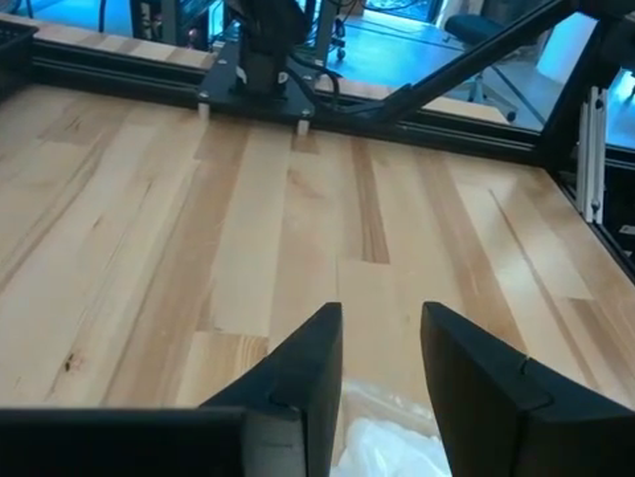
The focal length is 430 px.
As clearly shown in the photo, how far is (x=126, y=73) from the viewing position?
49.4cm

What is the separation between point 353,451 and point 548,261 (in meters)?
0.268

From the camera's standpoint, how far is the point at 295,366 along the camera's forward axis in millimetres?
70

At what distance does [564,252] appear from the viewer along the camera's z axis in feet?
1.269

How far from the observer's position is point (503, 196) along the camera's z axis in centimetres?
45.1

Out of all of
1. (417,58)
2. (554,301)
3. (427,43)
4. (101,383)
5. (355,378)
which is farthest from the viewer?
(427,43)

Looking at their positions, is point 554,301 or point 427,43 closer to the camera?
point 554,301

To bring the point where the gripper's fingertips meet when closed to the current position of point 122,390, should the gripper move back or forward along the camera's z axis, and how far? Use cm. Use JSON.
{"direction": "forward", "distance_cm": 11.8}

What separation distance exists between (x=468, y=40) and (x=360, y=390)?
3114 mm

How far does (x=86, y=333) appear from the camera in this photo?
0.818 feet

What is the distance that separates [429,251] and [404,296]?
6.3 cm

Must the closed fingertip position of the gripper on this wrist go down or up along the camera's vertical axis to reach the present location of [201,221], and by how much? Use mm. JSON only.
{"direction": "up", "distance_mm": 33}

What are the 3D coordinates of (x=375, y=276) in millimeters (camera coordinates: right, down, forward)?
(44, 28, 322)

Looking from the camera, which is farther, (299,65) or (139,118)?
(299,65)

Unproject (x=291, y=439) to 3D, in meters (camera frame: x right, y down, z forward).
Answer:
(-0.003, 0.023, 0.048)

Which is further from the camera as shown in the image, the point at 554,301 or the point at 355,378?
the point at 554,301

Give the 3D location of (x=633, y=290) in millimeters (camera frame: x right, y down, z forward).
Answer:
(281, 47, 359)

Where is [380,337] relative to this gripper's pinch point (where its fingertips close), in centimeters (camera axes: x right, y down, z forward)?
(2.3, 4.4, 17.0)

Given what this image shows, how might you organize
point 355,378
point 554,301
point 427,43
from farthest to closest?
1. point 427,43
2. point 554,301
3. point 355,378

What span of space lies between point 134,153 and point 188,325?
0.672 ft

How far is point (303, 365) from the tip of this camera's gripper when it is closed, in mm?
44

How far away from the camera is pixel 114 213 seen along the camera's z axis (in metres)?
0.331

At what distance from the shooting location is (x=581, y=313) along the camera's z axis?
326 millimetres

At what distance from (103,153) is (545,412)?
411 mm

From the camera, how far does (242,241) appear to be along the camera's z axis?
328 mm

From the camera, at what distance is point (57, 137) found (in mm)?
397

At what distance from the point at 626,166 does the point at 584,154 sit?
0.383ft
